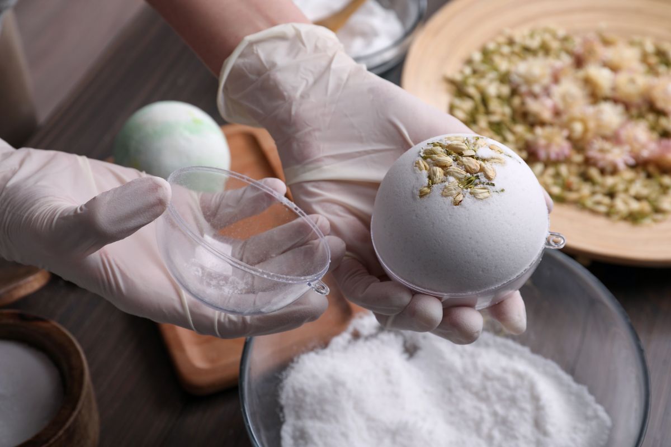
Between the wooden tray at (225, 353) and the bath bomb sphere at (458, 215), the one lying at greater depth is the wooden tray.
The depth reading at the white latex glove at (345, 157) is 0.497 metres.
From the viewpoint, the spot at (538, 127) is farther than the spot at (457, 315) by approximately 0.183 metres.
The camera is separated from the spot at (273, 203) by 0.454 metres.
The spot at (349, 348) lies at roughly 0.499 metres from the camera.
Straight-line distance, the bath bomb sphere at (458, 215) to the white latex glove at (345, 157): 0.105 metres.
